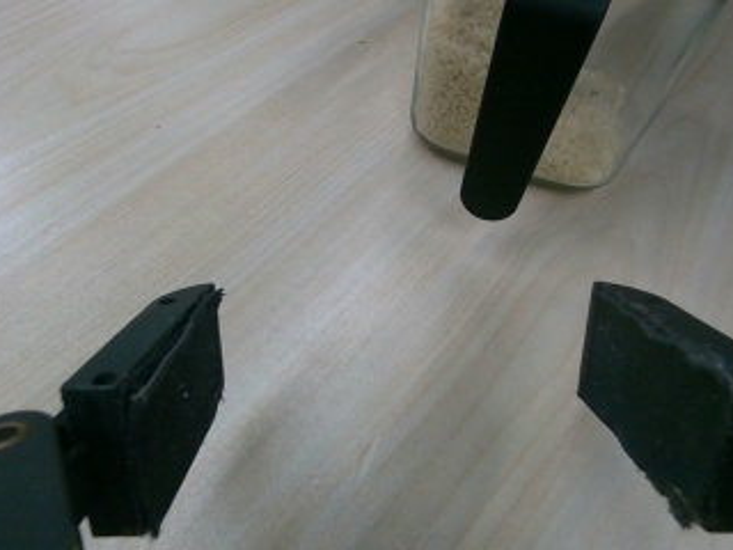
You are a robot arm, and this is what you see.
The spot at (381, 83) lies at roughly 19 cm from the camera.
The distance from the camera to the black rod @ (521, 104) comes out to 11 cm.
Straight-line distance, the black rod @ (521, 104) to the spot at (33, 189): 15 cm.
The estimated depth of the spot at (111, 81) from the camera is 19 cm.
